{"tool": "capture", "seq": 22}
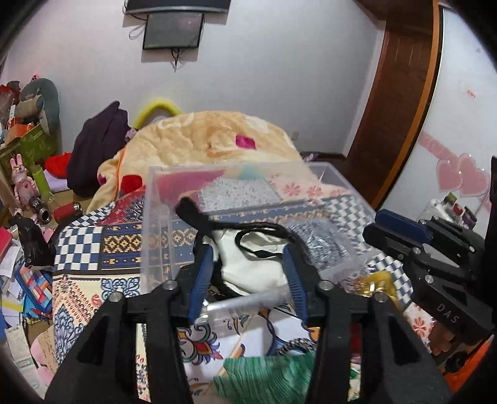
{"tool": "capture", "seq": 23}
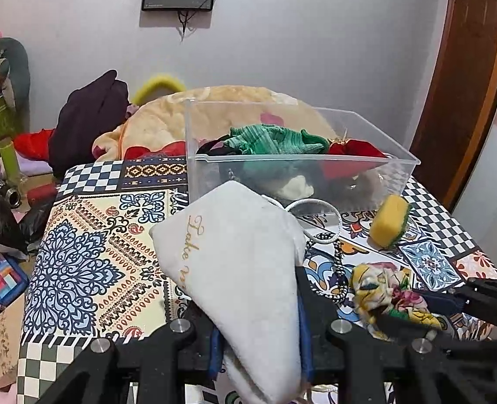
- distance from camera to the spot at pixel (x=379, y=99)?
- 188.2 cm
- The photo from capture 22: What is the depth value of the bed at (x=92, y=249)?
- 18.0 cm
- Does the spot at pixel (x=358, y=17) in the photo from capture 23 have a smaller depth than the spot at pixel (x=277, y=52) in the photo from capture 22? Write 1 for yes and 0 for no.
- 0
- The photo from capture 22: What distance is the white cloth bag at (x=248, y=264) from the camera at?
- 18.8 cm
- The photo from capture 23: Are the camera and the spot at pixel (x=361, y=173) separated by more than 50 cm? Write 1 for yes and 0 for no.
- 0
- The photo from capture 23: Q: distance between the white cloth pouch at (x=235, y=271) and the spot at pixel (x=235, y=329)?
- 2.3 cm
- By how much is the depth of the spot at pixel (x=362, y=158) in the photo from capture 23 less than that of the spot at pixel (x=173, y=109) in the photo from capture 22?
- 99.6 cm
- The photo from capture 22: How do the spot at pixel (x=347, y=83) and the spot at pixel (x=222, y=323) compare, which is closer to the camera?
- The spot at pixel (x=222, y=323)
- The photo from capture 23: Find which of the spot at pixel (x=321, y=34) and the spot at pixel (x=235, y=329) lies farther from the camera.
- The spot at pixel (x=321, y=34)
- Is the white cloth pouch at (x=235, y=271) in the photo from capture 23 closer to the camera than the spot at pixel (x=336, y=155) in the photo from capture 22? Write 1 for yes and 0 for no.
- 1
